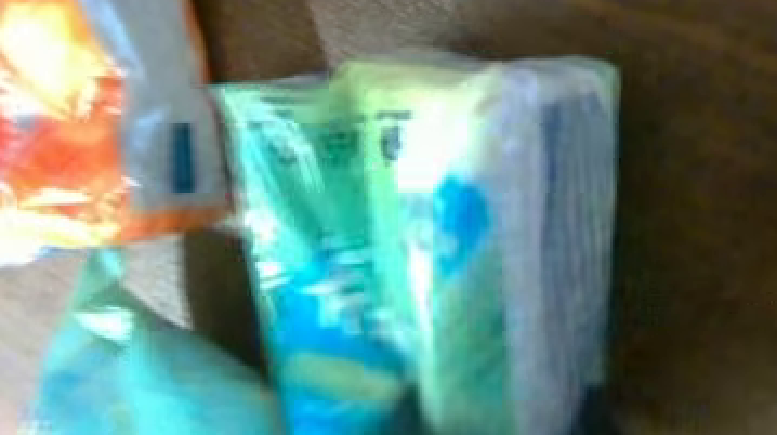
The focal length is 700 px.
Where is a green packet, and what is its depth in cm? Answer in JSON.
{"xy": [427, 163], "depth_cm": 7.3}
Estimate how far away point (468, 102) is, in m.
0.070
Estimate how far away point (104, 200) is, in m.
0.117
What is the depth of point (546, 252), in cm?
7.5
